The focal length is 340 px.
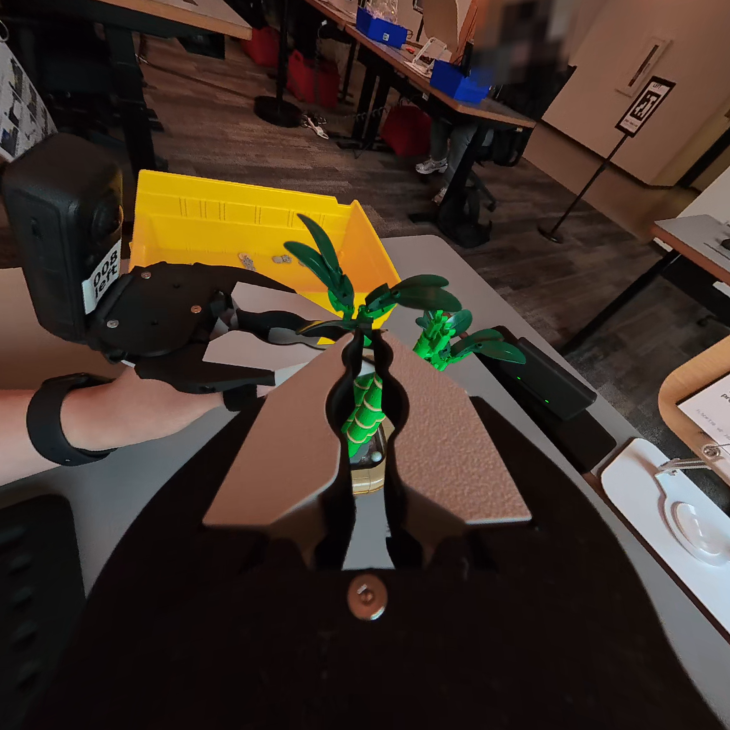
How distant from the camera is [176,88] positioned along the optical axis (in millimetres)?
2537

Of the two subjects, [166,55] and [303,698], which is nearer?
[303,698]

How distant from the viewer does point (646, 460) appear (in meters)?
0.483

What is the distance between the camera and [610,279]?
8.934 ft

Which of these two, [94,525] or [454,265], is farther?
[454,265]

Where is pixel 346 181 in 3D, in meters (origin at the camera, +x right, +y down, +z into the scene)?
(-0.122, -1.322, 2.406)

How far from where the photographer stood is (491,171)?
355.4 centimetres

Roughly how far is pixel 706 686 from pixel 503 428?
1.572ft

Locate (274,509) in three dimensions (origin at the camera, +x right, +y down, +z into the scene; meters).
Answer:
(-0.018, 0.028, 0.067)

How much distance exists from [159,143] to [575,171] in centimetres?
527.4

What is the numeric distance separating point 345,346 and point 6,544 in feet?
0.961

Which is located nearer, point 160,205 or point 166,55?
point 160,205

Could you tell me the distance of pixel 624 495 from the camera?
434 millimetres

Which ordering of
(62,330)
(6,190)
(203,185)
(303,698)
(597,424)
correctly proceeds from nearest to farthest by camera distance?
1. (303,698)
2. (6,190)
3. (62,330)
4. (203,185)
5. (597,424)

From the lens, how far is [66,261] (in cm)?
15.1

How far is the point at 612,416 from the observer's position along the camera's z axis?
53.2 cm

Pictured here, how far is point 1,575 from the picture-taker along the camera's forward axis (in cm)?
22.6

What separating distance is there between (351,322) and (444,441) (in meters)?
0.133

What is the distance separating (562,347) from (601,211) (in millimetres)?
3123

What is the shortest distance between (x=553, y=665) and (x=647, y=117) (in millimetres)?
3332

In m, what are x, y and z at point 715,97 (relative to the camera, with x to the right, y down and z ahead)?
(4.961, -3.771, 4.582)

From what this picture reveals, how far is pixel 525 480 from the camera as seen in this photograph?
7.1cm

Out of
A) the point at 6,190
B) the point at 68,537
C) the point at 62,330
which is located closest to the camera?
the point at 6,190
